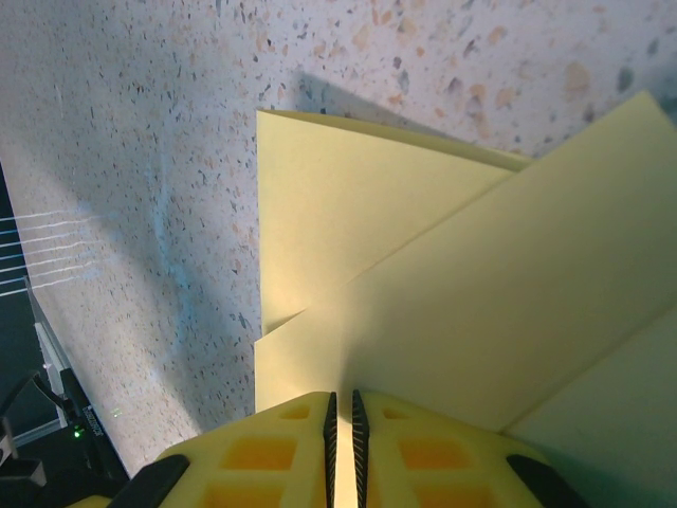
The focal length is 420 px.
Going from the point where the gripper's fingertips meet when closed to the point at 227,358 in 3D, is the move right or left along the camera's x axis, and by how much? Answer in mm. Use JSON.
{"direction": "left", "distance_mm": 41}

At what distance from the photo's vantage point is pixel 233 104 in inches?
4.15

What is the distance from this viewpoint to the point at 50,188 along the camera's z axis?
0.31 metres

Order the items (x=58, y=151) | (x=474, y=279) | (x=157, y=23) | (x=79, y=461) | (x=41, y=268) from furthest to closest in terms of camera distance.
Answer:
(x=41, y=268)
(x=79, y=461)
(x=58, y=151)
(x=157, y=23)
(x=474, y=279)

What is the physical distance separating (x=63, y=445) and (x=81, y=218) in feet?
0.84

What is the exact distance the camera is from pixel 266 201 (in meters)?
0.10

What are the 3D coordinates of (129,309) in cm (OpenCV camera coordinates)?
(-11.4, 2.8, 22.4)

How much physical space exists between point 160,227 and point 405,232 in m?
0.12

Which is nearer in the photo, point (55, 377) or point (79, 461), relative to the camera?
point (79, 461)

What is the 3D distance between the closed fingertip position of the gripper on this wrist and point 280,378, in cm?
2.7

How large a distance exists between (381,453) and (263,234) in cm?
5.8

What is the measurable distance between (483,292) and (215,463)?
48mm

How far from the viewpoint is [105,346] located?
0.973ft

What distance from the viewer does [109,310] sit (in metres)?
0.26

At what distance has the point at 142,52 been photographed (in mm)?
137

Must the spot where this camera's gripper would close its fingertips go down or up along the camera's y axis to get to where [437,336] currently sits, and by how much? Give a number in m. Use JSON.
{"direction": "up", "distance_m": 0.021}

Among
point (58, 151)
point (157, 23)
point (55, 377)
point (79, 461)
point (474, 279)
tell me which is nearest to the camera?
point (474, 279)

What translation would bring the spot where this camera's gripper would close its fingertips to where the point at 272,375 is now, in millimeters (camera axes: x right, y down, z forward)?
(-21, -2, 24)

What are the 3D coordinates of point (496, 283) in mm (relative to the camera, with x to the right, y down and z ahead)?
(24, 4, 62)

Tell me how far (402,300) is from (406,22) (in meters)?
0.05

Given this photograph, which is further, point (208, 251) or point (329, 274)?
point (208, 251)

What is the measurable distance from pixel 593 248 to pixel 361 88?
4.7cm

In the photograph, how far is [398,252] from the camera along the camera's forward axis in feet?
0.24

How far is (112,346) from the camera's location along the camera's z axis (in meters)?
0.28

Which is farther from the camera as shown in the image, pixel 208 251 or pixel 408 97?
pixel 208 251

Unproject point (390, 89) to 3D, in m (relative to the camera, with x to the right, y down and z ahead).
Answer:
(0.009, -0.029, 0.070)

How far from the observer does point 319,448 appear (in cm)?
6.6
